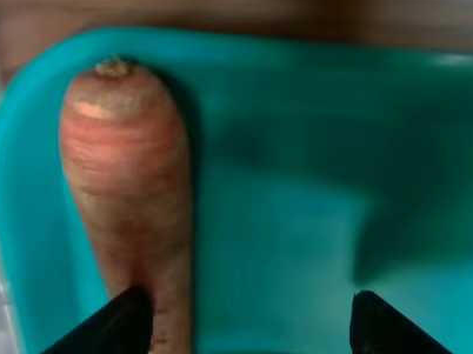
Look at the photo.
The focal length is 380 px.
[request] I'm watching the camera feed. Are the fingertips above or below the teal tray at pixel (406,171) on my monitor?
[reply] below
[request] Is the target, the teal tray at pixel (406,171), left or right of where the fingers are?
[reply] right
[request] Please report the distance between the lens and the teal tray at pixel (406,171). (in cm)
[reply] 9.0 cm
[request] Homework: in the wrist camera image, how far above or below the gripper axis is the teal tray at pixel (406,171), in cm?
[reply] up 3.3 cm
